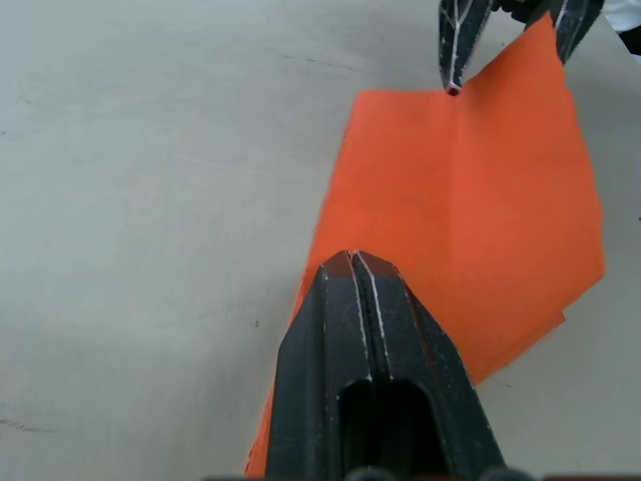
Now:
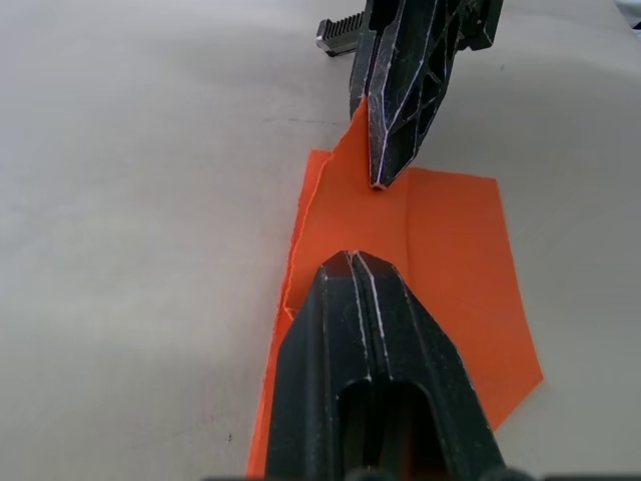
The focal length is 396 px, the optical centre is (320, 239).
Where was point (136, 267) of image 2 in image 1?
[131, 180]
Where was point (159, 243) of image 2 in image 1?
[157, 161]
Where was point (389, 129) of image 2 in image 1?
moved
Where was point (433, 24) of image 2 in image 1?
out of view
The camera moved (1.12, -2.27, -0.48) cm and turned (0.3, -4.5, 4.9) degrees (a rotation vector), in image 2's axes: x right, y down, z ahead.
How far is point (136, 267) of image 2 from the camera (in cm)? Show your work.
Match in image 1: (131, 180)
Lens distortion: small
Corrected for the turn = (131, 180) rotated by (-0.3, 4.5, -4.9) degrees = (164, 199)
Disparity in y = 199 - 267 = -68 px
Pixels from centre = 199 - 239 = -40 px
Depth = (focal length * move down - pixels from centre * move ahead) / disparity = (396 * (-2.27) - (-40) * (-0.48)) / (-68) = (-898.92 - 19.2) / (-68) = -918.12 / (-68) = 13.5 cm
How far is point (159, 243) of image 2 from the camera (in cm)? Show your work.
Match in image 1: (157, 161)
Lens distortion: small
Corrected for the turn = (157, 161) rotated by (-0.3, 4.5, -4.9) degrees = (187, 178)
Disparity in y = 178 - 243 = -65 px
Pixels from centre = 178 - 239 = -61 px
Depth = (focal length * move down - pixels from centre * move ahead) / disparity = (396 * (-2.27) - (-61) * (-0.48)) / (-65) = (-898.92 - 29.28) / (-65) = -928.2 / (-65) = 14.3 cm
